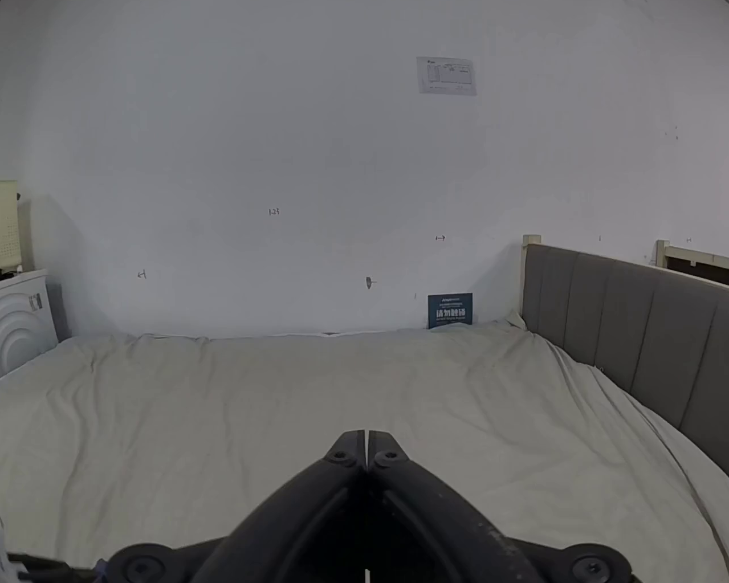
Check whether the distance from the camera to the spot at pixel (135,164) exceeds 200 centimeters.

no

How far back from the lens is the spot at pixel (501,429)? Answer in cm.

53.1 centimeters

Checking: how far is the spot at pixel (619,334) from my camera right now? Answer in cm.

55.8 centimeters

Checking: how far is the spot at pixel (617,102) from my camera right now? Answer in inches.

39.2 inches

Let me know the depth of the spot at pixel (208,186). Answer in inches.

44.0 inches

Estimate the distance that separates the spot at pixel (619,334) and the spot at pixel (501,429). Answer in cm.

34.3 centimeters

